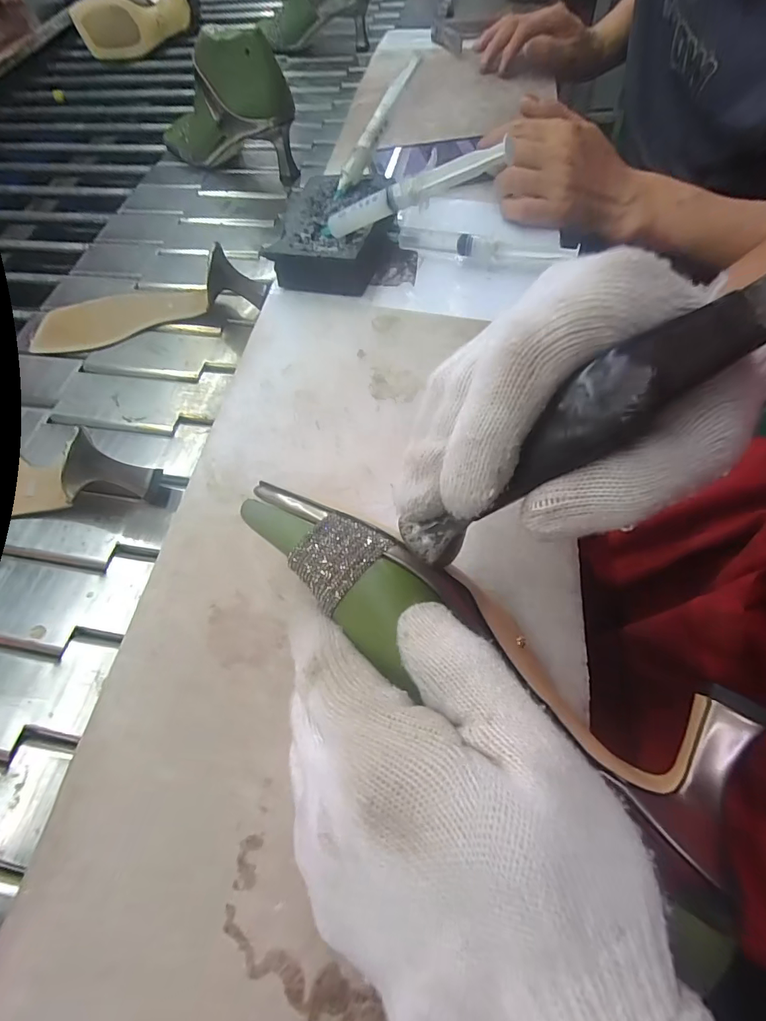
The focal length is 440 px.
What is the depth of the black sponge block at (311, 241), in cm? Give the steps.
Edges: (261, 248), (393, 247)
Actual size across the line of sight ~ 11.8 cm
Apparent size = sqrt((393 - 261)**2 + (248 - 247)**2) = 132 px
Distance from the camera = focal length * actual size / apparent size = 440 * 11.8 / 132 = 39.3 cm
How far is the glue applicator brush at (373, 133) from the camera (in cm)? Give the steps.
Edges: (417, 56), (340, 194)
Actual size across the line of sight ~ 13.8 cm
Apparent size = sqrt((417 - 340)**2 + (194 - 56)**2) = 158 px
Distance from the camera = focal length * actual size / apparent size = 440 * 13.8 / 158 = 38.4 cm
